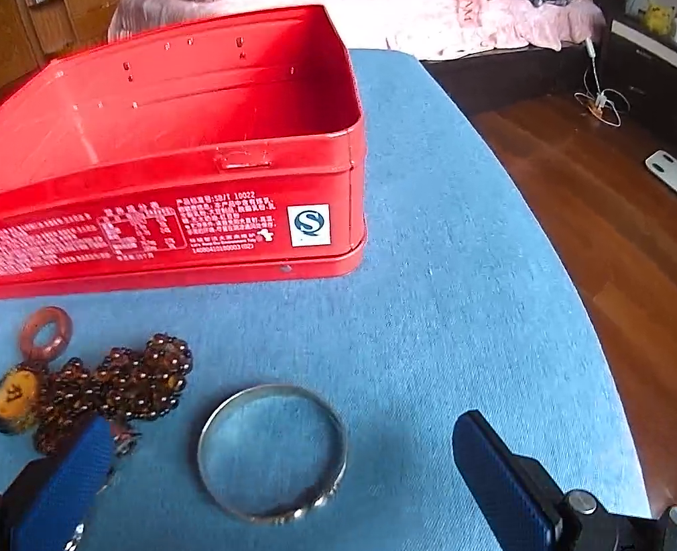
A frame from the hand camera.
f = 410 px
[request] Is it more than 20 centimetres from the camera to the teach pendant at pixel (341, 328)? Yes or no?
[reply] Teach pendant not visible
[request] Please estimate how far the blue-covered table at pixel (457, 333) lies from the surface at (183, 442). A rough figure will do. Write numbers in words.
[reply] Eleven centimetres
